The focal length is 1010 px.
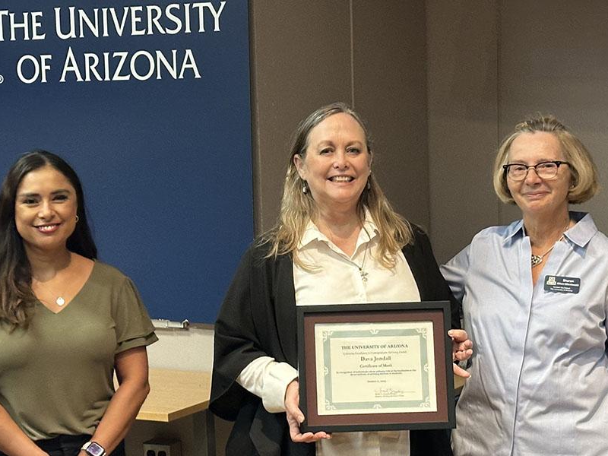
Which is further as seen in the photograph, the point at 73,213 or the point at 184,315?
the point at 184,315

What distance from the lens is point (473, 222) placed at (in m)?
5.34

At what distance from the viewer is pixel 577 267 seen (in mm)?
2615

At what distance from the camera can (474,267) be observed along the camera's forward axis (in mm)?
2795

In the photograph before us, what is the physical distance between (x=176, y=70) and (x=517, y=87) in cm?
211

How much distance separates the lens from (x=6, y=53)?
13.5ft

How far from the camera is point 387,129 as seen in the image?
4823mm

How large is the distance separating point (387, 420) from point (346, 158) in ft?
2.17

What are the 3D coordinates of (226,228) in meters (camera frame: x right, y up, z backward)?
(-0.29, 0.00, -3.81)

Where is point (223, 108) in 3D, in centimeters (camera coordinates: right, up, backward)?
(-30, 45, -377)

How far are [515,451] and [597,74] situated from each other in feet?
9.56

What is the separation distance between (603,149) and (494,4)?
93 cm

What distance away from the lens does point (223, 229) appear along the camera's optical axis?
3820 mm

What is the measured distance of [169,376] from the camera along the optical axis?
3871 mm

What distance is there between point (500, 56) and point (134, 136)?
2.19 metres

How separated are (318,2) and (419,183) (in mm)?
1417

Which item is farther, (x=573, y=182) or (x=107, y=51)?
(x=107, y=51)

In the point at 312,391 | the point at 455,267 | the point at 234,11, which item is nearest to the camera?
the point at 312,391

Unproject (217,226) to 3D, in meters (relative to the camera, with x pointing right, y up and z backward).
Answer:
(-0.33, 0.00, -3.83)

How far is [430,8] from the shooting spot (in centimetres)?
533

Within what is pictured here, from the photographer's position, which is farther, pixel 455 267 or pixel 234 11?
pixel 234 11

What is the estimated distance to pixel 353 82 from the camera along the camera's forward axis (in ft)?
14.6

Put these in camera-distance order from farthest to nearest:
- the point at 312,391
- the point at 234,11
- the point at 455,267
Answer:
the point at 234,11 > the point at 455,267 > the point at 312,391
